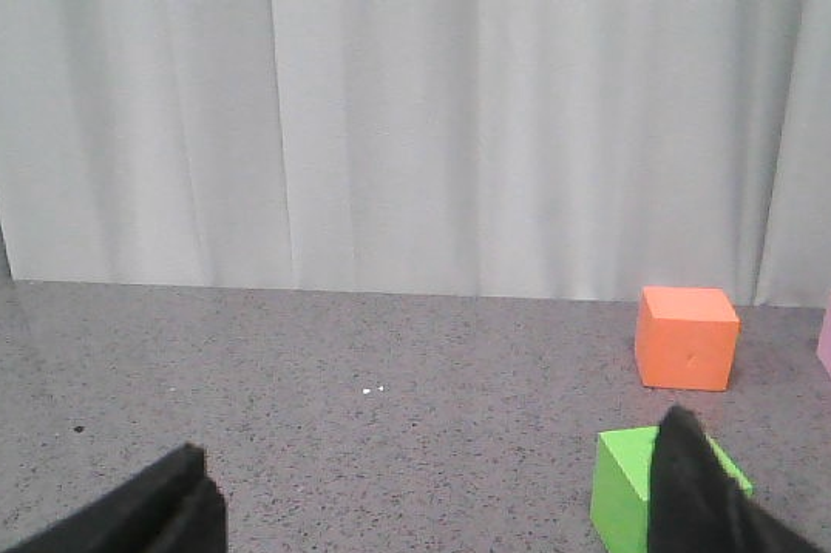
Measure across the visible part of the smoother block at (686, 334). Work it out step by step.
Real span ≈ 7.9 cm
Opposite edges: (683, 388), (690, 288)
Span in the image = √((690 − 683)² + (388 − 288)²) = 100 px
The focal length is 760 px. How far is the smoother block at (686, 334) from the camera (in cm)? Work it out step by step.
Distance from the camera = focal length × real span / span in the image = 760 × 7.9 / 100 = 60.0 cm
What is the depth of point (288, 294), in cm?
74.4
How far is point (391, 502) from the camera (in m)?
0.47
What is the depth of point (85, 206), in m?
0.73
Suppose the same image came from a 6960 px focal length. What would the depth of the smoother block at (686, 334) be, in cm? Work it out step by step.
Distance from the camera = focal length × real span / span in the image = 6960 × 7.9 / 100 = 549.8 cm
